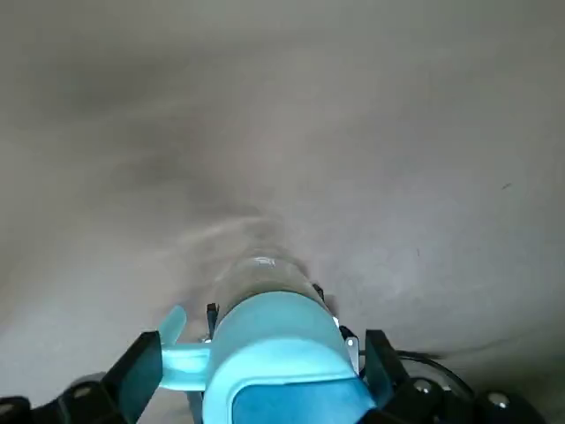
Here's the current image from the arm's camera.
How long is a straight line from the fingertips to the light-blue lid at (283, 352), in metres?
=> Something like 0.030 m.
